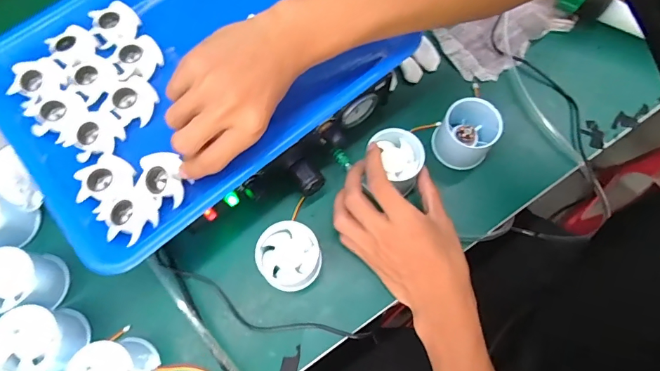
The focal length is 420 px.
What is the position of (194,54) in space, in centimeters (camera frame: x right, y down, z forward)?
(-9.4, -9.1, 29.0)

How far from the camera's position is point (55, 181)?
0.335 meters

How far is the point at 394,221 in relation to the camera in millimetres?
340

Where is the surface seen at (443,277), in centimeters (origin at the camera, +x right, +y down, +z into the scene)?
(9.3, 7.6, 34.2)

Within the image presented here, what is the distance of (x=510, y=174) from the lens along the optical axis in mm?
451

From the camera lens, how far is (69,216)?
1.057ft

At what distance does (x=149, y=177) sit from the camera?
0.327m

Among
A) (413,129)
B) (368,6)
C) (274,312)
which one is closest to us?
(368,6)

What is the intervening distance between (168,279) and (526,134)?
0.383 m

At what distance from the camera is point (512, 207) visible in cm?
45.2

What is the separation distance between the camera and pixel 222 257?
39.5cm

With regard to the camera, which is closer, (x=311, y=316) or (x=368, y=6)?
(x=368, y=6)

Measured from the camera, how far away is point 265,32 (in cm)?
30.8

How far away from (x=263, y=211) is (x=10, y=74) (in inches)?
9.97

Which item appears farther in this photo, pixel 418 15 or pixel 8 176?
pixel 8 176

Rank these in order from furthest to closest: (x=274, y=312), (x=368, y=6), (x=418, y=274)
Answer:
1. (x=274, y=312)
2. (x=418, y=274)
3. (x=368, y=6)

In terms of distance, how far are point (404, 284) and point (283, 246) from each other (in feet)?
0.359

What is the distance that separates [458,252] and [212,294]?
8.73 inches

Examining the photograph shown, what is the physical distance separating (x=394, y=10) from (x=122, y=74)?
0.792ft

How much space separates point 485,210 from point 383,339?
19.9cm

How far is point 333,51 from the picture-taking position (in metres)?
0.320

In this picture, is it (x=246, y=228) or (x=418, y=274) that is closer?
(x=418, y=274)

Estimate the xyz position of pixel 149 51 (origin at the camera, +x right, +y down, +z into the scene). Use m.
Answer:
(-0.164, -0.122, 0.380)
